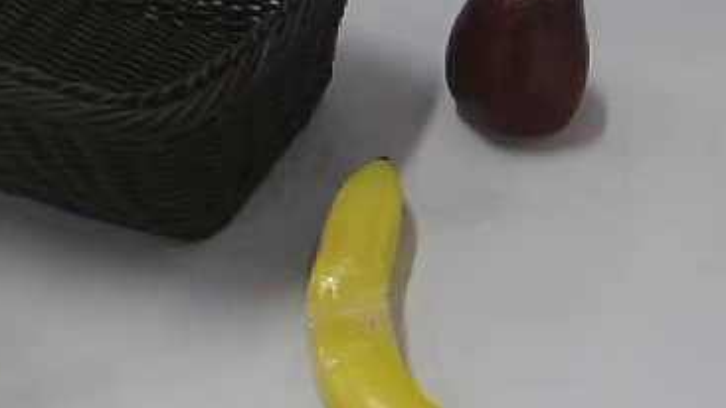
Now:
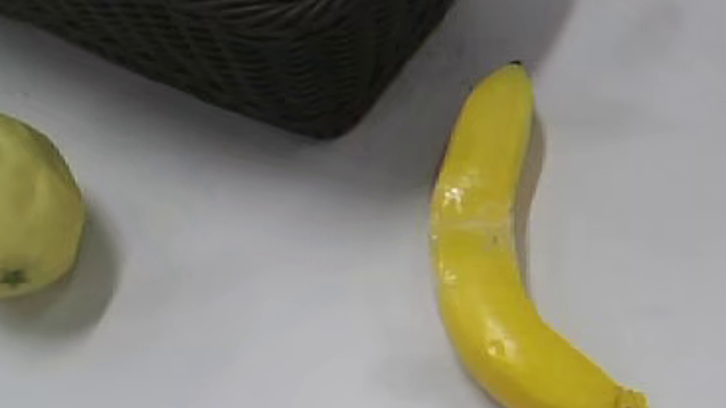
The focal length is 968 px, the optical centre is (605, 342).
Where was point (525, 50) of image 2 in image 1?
[391, 147]
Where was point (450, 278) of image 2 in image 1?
[330, 362]
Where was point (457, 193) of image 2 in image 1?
[333, 281]
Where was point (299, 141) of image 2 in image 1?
[168, 244]
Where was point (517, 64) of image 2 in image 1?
[384, 159]
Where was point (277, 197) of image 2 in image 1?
[148, 299]
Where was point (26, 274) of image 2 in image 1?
out of view
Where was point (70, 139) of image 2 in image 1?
out of view
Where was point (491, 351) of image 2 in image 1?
out of view
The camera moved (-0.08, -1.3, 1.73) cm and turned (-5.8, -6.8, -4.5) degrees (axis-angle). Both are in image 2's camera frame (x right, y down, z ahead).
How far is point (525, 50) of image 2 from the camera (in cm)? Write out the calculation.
Match in image 1: (391, 147)
Lens distortion: small
With the camera's turn undone = (391, 147) rotated by (5.8, 6.8, 4.5) degrees = (525, 35)
Shift in y = 35 - 50 = -15 px
Pixels from centre = 35 - 342 = -307 px
Depth = (focal length * move down - pixels from centre * move ahead) / shift = (968 * (-1.3) - (-307) * 1.73) / (-15) = (-1258.4 - (-531.11)) / (-15) = -727.29 / (-15) = 48.5 cm
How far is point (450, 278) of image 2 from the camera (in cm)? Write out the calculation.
Match in image 1: (330, 362)
Lens distortion: small
With the camera's turn undone = (330, 362) rotated by (5.8, 6.8, 4.5) degrees = (453, 248)
Shift in y = 248 - 278 = -30 px
Pixels from centre = 248 - 342 = -94 px
Depth = (focal length * move down - pixels from centre * move ahead) / shift = (968 * (-1.3) - (-94) * 1.73) / (-30) = (-1258.4 - (-162.62)) / (-30) = -1095.78 / (-30) = 36.5 cm
